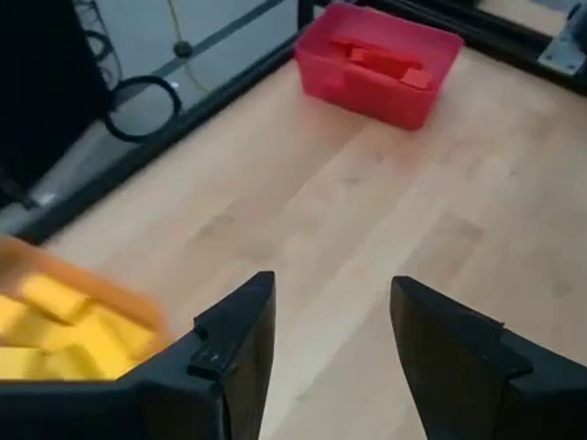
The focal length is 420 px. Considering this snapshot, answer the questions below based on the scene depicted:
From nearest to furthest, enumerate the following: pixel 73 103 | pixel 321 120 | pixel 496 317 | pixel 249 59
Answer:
pixel 496 317, pixel 321 120, pixel 73 103, pixel 249 59

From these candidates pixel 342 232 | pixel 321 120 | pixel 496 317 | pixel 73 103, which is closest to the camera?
pixel 496 317

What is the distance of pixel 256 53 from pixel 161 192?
5.266ft

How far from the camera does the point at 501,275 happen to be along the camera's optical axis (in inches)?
16.26

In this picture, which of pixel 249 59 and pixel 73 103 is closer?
pixel 73 103

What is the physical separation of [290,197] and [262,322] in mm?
387

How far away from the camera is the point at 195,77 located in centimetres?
182.2

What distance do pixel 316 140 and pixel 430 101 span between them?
5.47 inches

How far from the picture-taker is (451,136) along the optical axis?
0.520 meters

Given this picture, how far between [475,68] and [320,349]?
46.4 centimetres

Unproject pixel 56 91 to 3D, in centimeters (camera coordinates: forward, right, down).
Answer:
(137.9, -77.7, -42.2)

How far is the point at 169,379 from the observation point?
58mm

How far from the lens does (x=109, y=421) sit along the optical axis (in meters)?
0.036

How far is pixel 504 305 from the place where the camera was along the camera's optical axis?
39.5cm

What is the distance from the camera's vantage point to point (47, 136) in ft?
4.697

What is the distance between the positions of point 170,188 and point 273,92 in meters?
0.198

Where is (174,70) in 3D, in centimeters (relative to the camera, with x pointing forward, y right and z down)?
(184.6, -52.0, -65.3)

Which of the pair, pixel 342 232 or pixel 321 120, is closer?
pixel 342 232

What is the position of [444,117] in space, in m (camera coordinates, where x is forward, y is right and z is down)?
(0.540, 0.194, -0.132)

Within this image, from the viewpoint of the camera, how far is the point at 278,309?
1.296 feet

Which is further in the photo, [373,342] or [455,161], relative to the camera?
[455,161]

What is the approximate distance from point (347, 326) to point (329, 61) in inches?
12.20

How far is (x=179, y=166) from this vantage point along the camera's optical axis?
1.620 feet
